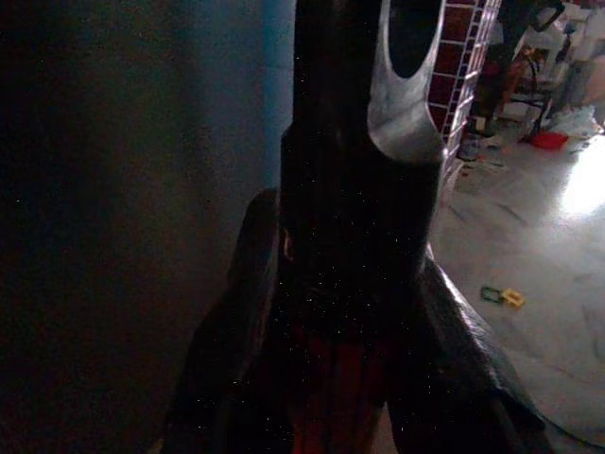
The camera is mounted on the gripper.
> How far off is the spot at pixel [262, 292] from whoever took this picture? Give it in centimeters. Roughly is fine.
About 7 cm
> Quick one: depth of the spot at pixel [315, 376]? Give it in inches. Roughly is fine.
About 3 in
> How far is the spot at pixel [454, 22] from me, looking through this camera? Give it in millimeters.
About 590 mm
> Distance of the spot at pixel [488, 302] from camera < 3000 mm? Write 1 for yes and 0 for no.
1
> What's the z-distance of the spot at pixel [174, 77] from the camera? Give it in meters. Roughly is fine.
About 0.55 m
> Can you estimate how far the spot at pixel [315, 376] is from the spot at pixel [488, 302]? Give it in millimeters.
About 1365 mm
